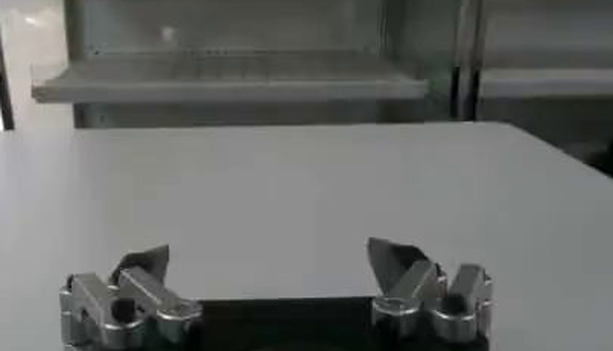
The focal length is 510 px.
Query: Which is farther from the spot the photo was taken from, the surface at (6, 18) or the surface at (279, 114)?
Result: the surface at (279, 114)
Query: Which is closer: the surface at (452, 99), the surface at (215, 178)?
Result: the surface at (215, 178)
Query: How far does the camera sit from the surface at (235, 227)?
Result: about 375 millimetres
Query: How far does the camera sit from the surface at (130, 120)?
Result: about 1483 millimetres
Query: Estimate the camera's range to the surface at (336, 294).
Result: about 303 millimetres
Query: Find the distance between the surface at (235, 227) and the surface at (6, 18).
Result: about 947 millimetres
